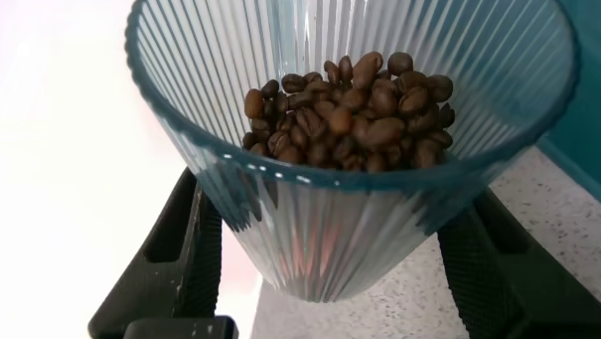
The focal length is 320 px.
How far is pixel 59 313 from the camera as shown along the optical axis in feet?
1.286

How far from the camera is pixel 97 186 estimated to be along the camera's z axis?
356 mm

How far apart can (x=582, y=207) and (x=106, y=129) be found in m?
0.407

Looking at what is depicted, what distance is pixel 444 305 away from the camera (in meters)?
0.260

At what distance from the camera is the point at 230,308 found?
0.523 meters

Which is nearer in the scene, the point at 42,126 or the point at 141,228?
the point at 42,126

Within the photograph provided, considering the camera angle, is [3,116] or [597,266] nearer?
[597,266]

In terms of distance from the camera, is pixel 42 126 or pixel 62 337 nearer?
pixel 42 126

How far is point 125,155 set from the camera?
356mm

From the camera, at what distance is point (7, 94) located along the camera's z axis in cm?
30.0

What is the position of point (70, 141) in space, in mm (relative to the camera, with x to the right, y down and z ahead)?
(-240, -29, 329)

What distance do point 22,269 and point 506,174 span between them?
48.2cm

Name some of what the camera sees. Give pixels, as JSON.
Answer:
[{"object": "ribbed grey-teal cup", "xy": [314, 227]}]

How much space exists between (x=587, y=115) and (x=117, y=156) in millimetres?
396

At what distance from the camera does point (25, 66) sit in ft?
0.973

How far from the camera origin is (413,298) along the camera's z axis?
11.17 inches

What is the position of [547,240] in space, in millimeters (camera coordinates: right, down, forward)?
(155, 44, 201)

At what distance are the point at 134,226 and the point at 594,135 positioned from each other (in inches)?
16.87
